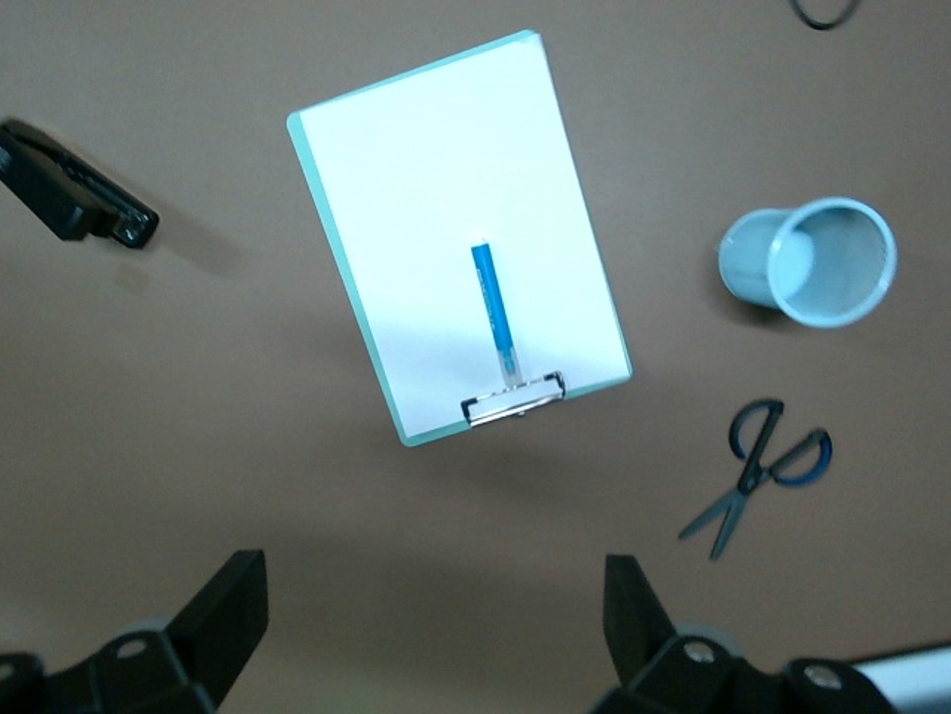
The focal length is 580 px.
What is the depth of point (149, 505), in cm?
55.7
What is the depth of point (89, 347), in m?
0.53
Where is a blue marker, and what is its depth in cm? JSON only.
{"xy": [480, 252], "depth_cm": 49.4}
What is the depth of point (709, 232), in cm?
49.6
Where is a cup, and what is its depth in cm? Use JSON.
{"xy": [818, 261], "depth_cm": 47.6}
